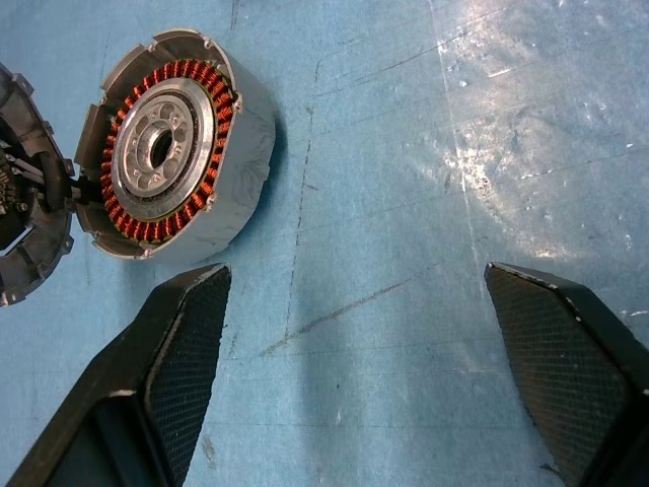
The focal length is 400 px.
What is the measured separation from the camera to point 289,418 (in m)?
0.143

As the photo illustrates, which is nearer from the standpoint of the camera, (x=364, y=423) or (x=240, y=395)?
(x=364, y=423)

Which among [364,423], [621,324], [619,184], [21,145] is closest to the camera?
[621,324]

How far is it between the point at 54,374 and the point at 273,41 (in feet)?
0.700

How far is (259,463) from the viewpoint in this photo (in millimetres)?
145

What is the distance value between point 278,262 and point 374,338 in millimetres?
48

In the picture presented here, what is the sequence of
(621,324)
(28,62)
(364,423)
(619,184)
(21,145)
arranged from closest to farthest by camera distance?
(621,324) < (619,184) < (364,423) < (21,145) < (28,62)

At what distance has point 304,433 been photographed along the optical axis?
0.139 metres

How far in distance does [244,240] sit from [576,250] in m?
0.116

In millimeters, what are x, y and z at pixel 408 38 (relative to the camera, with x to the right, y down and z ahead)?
(30, -75, 142)

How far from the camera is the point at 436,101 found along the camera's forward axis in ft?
0.438

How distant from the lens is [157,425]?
6.3 centimetres

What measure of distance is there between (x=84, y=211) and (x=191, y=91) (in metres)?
0.070

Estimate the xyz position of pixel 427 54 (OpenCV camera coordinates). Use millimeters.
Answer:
(35, -67, 138)

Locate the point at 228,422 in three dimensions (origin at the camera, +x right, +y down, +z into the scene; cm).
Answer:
(-3.8, 6.9, 15.5)

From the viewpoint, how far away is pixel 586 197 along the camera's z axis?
0.359 ft

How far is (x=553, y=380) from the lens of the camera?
77 mm

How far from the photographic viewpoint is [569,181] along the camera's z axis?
11.2cm

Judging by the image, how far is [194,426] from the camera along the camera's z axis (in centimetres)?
7.8

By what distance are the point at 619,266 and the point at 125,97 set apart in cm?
20.1

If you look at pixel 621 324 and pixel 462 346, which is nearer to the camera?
pixel 621 324

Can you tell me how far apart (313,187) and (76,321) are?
0.161m

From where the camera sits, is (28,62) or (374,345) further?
(28,62)
